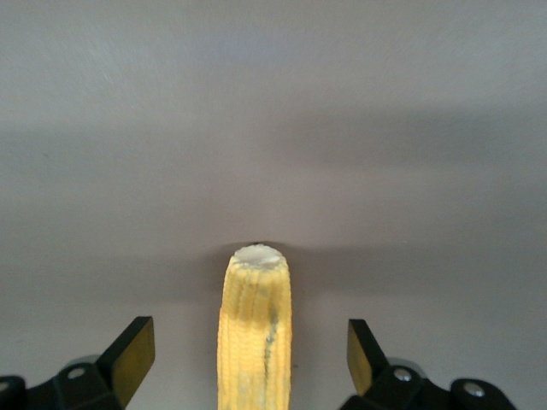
Along the tool axis, the corn sits beyond the tool tip by 2.5 centimetres.
